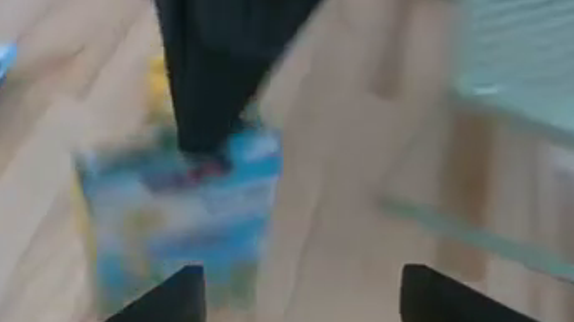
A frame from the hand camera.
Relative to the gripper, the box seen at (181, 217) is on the left.
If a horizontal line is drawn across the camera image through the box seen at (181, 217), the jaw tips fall below it.
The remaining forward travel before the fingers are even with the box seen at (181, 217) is 0.10 m.
